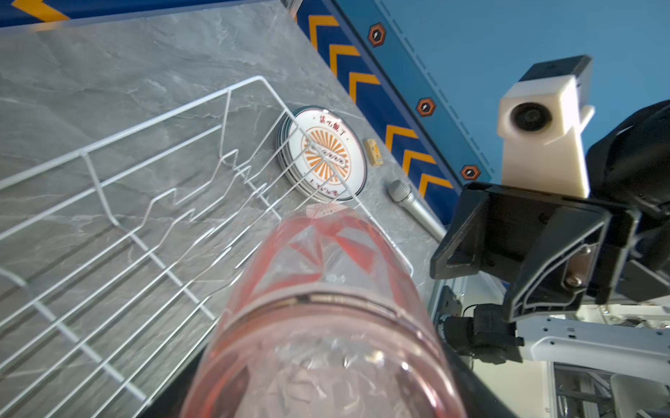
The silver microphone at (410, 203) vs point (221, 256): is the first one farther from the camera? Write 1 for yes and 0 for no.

1

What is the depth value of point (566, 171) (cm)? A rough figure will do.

About 17 cm.

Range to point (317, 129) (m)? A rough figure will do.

Maybe 0.45 m.

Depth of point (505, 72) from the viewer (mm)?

Maybe 496 mm.

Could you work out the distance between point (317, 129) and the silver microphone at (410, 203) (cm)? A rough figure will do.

It's about 27 cm.

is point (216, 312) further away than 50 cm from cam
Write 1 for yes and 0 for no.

0

